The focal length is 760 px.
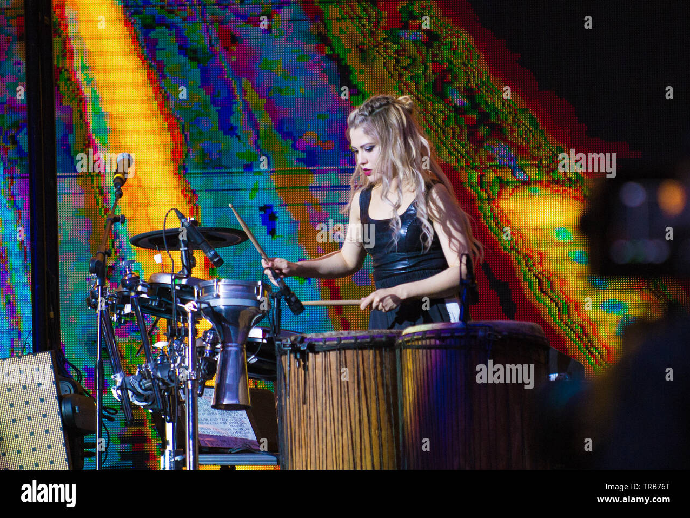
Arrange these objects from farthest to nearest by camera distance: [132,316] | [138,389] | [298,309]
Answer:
[132,316] → [138,389] → [298,309]

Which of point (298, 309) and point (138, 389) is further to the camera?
point (138, 389)

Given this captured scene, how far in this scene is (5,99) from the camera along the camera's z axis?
4501mm

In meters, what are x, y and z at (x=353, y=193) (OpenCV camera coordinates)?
(0.04, -0.28, 3.33)

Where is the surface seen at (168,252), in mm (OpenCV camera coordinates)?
(-723, -27, 3137)

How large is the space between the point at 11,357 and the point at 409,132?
6.96ft

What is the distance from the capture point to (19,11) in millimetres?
4533

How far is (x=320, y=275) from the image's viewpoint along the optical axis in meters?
3.20

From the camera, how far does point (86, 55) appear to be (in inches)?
178

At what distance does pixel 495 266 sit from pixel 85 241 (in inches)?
93.0

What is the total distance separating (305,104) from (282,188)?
0.50m

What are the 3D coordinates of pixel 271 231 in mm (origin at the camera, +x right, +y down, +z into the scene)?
(-420, -157, 4344)

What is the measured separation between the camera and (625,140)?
14.0ft

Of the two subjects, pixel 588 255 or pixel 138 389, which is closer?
pixel 138 389

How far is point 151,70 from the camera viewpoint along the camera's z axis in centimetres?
446

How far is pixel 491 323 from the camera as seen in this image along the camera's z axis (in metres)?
2.35

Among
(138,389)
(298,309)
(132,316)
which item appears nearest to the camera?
(298,309)

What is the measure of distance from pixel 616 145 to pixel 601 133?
108 millimetres

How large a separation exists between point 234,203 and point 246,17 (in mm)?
1103

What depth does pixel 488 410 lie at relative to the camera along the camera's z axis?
7.57 feet

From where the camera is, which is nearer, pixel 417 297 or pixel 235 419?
pixel 417 297

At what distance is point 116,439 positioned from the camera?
4337mm

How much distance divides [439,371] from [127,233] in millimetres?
2657
